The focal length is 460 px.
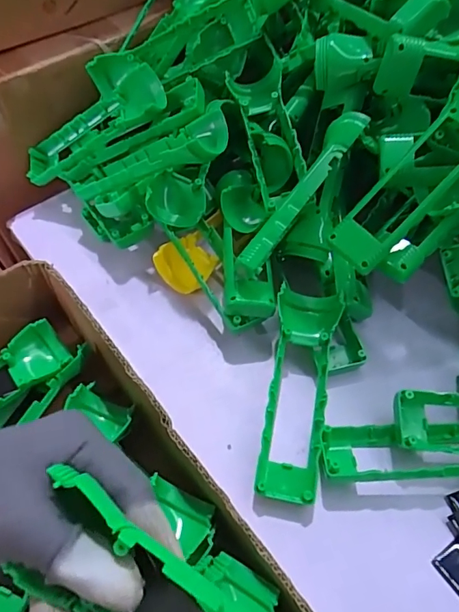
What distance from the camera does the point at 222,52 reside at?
0.433m

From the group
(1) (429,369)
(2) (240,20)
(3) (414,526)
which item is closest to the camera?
(3) (414,526)

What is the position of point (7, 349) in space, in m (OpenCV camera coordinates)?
(-0.184, 0.036, 0.378)

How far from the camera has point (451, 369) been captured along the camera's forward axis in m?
0.377

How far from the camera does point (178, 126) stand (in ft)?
1.307

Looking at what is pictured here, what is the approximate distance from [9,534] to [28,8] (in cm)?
45.4

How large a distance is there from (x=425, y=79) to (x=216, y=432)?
32.6cm

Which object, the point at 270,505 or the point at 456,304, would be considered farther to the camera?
the point at 456,304

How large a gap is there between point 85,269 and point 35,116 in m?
0.168

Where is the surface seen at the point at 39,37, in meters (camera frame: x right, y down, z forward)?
(-0.189, -0.267, 0.455)

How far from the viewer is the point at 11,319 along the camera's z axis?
0.409 meters

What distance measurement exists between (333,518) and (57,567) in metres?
0.203

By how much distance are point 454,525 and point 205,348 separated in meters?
0.224

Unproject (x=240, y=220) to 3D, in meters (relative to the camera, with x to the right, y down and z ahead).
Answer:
(0.009, -0.075, 0.404)

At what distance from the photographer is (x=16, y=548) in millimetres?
175

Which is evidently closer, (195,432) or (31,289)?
(195,432)

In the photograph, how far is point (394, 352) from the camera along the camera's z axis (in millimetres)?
382

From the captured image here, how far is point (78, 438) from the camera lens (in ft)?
0.666

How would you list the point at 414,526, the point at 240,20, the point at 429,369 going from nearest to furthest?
the point at 414,526 < the point at 429,369 < the point at 240,20

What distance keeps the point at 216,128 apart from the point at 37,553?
0.308 m

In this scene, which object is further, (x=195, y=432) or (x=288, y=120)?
(x=288, y=120)

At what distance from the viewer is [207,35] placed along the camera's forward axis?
1.413 ft

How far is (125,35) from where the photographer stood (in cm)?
46.1
